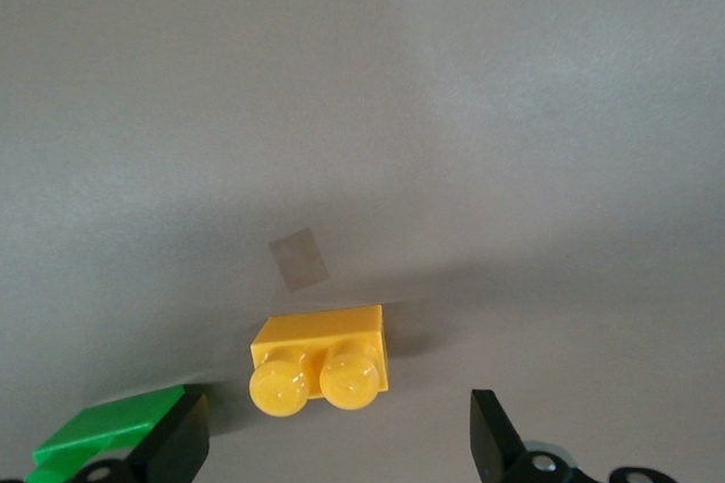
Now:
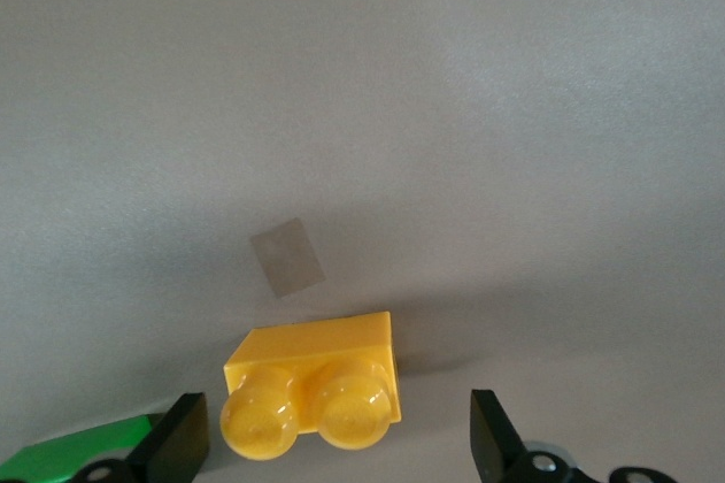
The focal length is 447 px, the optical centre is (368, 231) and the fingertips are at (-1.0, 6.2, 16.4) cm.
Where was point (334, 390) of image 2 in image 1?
[336, 365]
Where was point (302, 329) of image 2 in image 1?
[311, 318]
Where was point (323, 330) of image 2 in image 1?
[327, 319]
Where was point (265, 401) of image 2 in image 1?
[284, 372]
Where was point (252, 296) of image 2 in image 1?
[270, 290]
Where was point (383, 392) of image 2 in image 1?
[374, 367]
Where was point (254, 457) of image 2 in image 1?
[276, 414]
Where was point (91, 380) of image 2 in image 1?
[138, 355]
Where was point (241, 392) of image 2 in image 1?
[265, 365]
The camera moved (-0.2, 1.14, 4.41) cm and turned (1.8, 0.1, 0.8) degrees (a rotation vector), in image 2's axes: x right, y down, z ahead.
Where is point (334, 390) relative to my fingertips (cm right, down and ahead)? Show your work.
Match in image 1: (336, 365)
Lens distortion: small
Without the rotation = (336, 365) rotated by (-1.8, -0.1, -0.8) degrees = (337, 381)
Shift in y = 381 - 390 = -9 px, too small to triangulate
Depth by eye ~ 14.7 cm
Right of the camera = (x - centre x) * depth / focal length = (334 - 368) * 14.7 / 447 = -1.1 cm
Down from the camera = (y - centre y) * depth / focal length = (390 - 231) * 14.7 / 447 = 5.2 cm
Offset = (right, down, depth) - fingertips = (-1.1, 5.2, 14.7) - (-1.0, 6.2, 16.4) = (-0.1, -1.0, -1.7) cm
Would the fingertips close on that exact spot? maybe
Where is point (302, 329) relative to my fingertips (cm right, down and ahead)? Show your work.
Match in image 1: (311, 318)
Lens distortion: small
Without the rotation = (311, 318) rotated by (-1.8, -0.1, -0.8) degrees = (311, 333)
Shift in x = 311 - 302 = 9 px, too small to triangulate
Depth by eye ~ 19.0 cm
Right of the camera = (x - centre x) * depth / focal length = (302 - 368) * 19.0 / 447 = -2.8 cm
Down from the camera = (y - centre y) * depth / focal length = (329 - 231) * 19.0 / 447 = 4.2 cm
Offset = (right, down, depth) - fingertips = (-2.8, 4.2, 19.0) - (-1.0, 6.2, 16.4) = (-1.8, -2.0, 2.6) cm
Would the fingertips close on that exact spot? no
